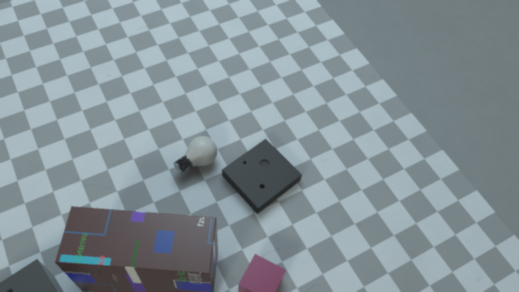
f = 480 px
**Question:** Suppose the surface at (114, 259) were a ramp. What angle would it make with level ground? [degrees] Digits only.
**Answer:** 0

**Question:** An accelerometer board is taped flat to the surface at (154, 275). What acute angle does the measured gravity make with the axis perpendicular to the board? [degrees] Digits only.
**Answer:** 90

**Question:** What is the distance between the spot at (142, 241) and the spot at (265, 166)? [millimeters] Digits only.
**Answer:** 198

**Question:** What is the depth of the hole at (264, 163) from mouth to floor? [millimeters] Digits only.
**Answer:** 3

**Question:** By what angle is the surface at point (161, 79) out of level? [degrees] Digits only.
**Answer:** 0

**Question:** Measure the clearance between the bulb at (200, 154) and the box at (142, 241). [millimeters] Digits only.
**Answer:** 88

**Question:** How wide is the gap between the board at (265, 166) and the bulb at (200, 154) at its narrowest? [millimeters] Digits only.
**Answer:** 16

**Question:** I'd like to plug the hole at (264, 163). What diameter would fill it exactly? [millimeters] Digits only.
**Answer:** 13

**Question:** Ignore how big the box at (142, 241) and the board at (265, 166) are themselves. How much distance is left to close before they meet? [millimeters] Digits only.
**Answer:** 65

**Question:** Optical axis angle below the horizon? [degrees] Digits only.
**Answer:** 58

